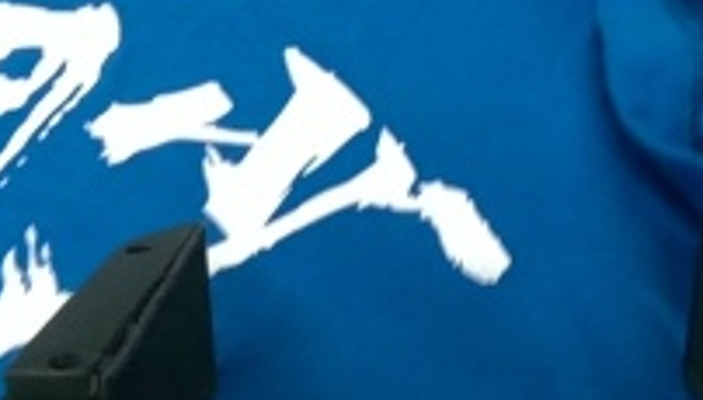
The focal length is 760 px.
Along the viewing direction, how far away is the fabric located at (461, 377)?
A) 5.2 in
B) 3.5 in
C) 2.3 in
B) 3.5 in
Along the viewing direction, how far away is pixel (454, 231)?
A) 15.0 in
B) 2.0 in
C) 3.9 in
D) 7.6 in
C) 3.9 in
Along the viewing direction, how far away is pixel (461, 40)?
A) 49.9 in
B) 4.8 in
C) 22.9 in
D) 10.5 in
B) 4.8 in
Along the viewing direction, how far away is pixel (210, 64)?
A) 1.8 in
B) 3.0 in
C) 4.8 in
C) 4.8 in
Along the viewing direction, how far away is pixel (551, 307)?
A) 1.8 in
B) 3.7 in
B) 3.7 in
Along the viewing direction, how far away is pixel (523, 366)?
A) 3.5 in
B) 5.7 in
A) 3.5 in
